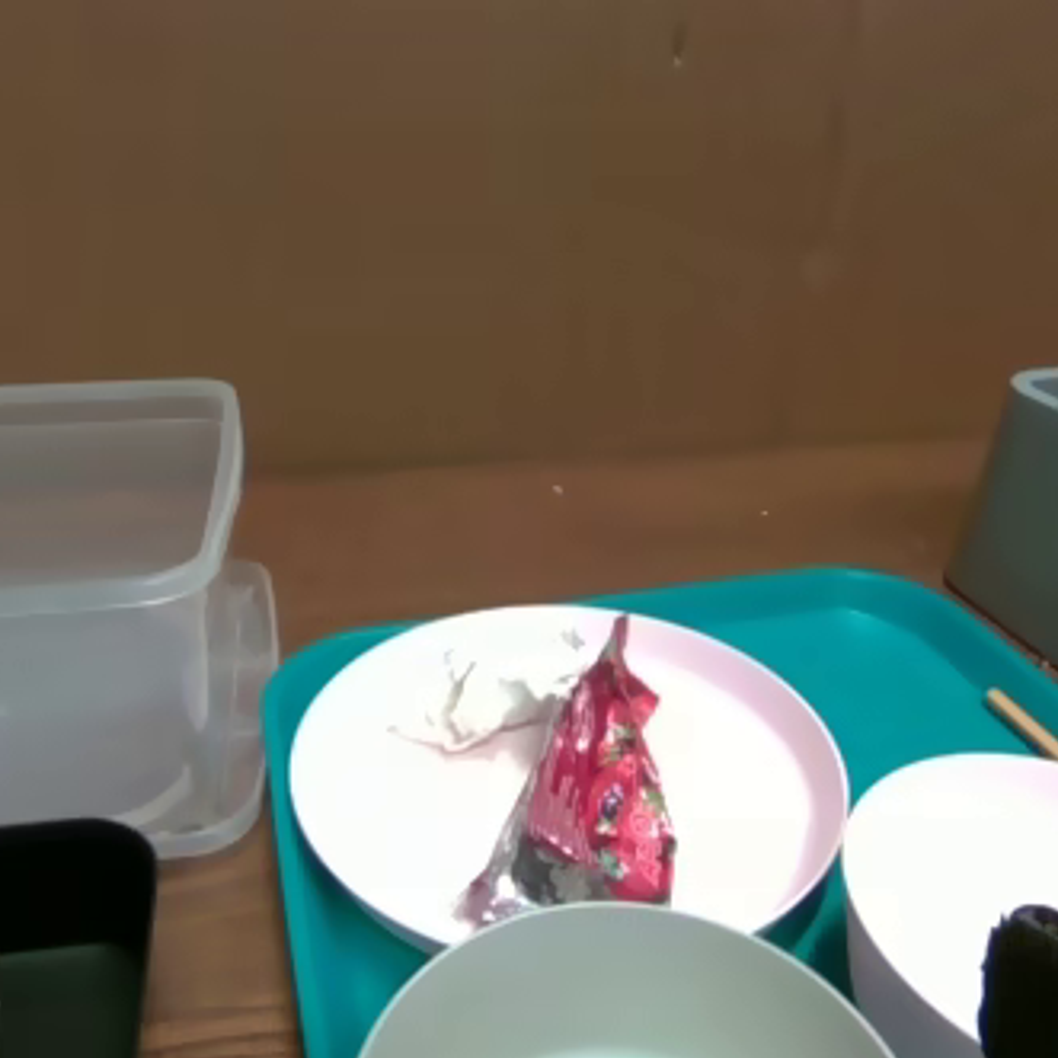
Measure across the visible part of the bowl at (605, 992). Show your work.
Real size ~ 11.1 cm
Opposite edges: (375, 1027), (871, 1027)
Size in pixels = 871 - 375 = 496 px
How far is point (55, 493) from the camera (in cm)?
43.7
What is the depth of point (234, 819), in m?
0.343
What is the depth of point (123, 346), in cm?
56.5
